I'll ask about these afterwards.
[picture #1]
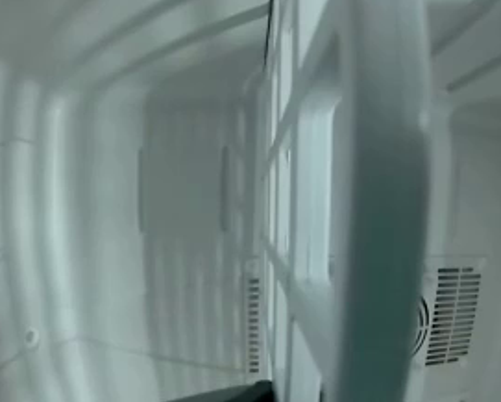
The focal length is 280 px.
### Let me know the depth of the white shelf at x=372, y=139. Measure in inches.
1.5

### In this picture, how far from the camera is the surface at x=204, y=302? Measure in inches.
7.7

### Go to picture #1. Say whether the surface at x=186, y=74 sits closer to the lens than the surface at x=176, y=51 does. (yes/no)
No

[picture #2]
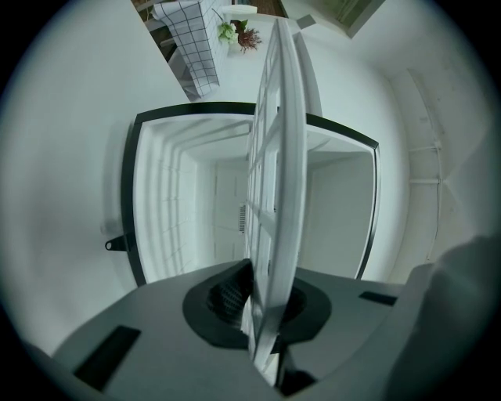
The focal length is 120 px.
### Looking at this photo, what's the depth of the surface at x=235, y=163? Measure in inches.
13.8

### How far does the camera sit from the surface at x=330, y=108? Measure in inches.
25.9

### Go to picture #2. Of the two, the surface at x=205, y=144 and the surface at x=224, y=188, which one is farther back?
surface at x=224, y=188

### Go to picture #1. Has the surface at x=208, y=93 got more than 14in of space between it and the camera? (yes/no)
No

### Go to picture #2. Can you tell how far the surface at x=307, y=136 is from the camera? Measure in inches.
6.6

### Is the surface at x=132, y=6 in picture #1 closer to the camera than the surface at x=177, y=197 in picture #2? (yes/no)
Yes

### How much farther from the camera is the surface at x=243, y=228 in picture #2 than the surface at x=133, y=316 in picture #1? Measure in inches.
6.8

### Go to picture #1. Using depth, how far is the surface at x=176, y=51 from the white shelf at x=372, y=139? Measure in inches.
5.8

